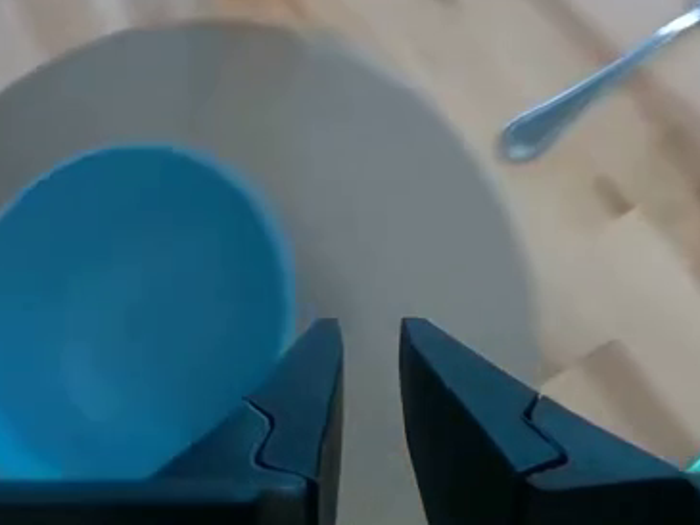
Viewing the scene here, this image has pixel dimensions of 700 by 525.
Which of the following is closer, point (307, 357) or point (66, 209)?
point (307, 357)

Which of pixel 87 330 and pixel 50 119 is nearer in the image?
pixel 87 330

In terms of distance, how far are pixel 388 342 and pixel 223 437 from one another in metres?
0.235

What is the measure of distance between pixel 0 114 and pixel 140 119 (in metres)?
0.094

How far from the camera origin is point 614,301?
287mm

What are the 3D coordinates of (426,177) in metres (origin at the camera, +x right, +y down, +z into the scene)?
(0.038, -0.043, 0.315)

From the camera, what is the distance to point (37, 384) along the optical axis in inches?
10.96

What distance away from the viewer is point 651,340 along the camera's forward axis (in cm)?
28.1

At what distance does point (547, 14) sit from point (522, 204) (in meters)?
0.106

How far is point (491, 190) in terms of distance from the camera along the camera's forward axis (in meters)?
0.308

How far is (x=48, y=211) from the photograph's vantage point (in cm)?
27.4

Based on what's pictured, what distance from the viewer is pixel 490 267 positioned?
29.9cm

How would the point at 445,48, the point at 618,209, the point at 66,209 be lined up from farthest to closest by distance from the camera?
the point at 445,48
the point at 618,209
the point at 66,209

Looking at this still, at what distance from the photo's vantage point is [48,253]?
0.931ft

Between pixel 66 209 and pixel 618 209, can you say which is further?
pixel 618 209

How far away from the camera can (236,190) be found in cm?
25.1

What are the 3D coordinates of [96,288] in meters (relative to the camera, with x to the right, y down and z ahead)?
(-0.125, 0.013, 0.304)

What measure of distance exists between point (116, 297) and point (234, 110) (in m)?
0.120

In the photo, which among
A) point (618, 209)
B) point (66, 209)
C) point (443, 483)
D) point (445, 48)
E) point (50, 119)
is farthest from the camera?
point (50, 119)

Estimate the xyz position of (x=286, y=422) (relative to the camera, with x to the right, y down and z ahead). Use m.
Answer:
(-0.007, 0.018, 0.069)

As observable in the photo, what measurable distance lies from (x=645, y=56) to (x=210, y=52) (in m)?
0.232

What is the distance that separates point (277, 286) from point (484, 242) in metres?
0.108

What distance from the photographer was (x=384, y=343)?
29.8cm
